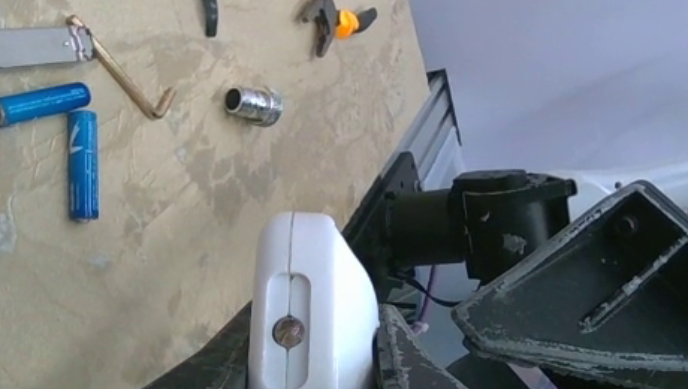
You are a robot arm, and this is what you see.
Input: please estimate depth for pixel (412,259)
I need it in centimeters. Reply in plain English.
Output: Seen from the camera, pixel (412,259) lies at a depth of 52.7 centimeters.
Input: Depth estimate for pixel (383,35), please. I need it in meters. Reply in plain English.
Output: The z-distance from the camera to pixel (383,35) is 0.609 meters.
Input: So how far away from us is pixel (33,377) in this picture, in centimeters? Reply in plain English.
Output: From the viewpoint of this photo, pixel (33,377) is 22.8 centimeters away.
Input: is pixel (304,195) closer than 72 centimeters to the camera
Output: Yes
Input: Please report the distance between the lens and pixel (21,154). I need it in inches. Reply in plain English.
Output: In camera coordinates, pixel (21,154) has a depth of 9.2 inches.
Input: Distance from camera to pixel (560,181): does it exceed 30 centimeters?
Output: Yes
